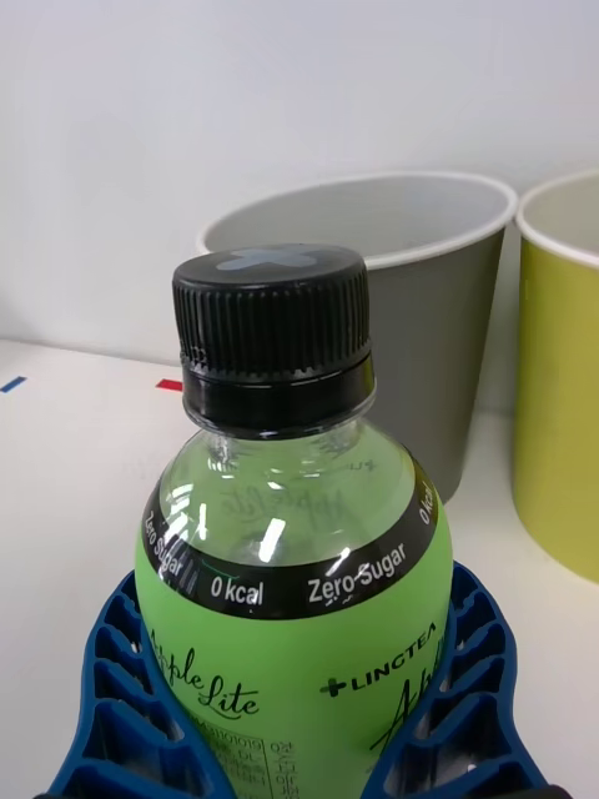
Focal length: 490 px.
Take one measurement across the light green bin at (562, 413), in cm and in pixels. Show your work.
True size ≈ 26.3 cm
Opposite edges: (555, 180), (555, 558)
Apparent size = 558 − 180 = 378 px
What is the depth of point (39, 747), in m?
0.298
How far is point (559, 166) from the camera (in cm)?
35.4
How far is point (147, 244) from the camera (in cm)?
56.1
